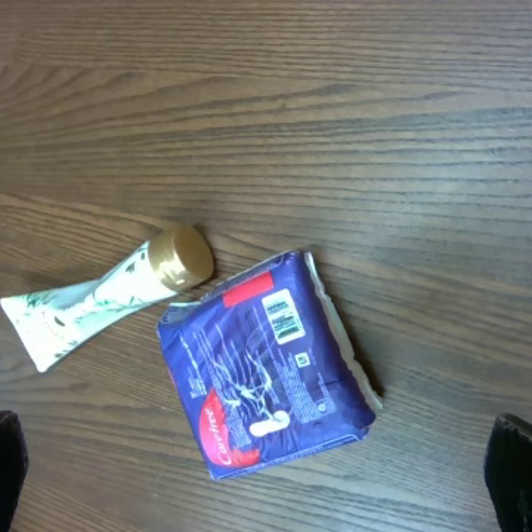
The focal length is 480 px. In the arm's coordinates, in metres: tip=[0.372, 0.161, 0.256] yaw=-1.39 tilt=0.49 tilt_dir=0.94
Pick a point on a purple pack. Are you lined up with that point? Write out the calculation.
Purple pack: pixel (278, 398)
Going straight down, the gripper lands at: (382, 286)
Gap right in the picture ~ -0.060 m
Gap up in the picture ~ -0.070 m
Picture right, in the arm's axes = (cos(yaw), sin(yaw)) = (cos(-1.39), sin(-1.39)) = (0.180, -0.984)
Picture up, in the arm's axes = (-sin(yaw), cos(yaw)) = (0.984, 0.180)
Move = gap right * picture right + gap up * picture up = -0.060 * (0.180, -0.984) + (-0.070) * (0.984, 0.180) = (-0.080, 0.046) m
New position = tip + move = (0.372, 0.161) + (-0.080, 0.046) = (0.292, 0.207) m
Distance to move = sqrt((-0.080)**2 + 0.046**2) = 0.092 m
Lined up (within 0.02 m)? 0.092 >= 0.02, so no
